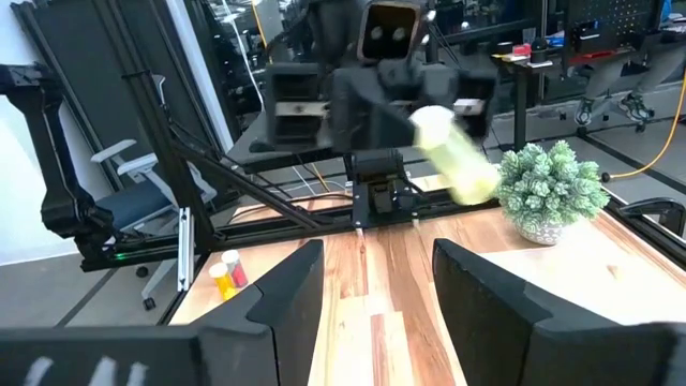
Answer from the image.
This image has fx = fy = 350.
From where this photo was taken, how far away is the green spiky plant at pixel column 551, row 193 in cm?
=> 46.7cm
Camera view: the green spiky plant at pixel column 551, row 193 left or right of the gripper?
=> Right
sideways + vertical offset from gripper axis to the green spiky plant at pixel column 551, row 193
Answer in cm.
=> 26.0cm right, 11.0cm down
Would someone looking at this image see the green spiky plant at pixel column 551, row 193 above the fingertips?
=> Yes
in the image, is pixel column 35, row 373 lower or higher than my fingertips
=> Lower
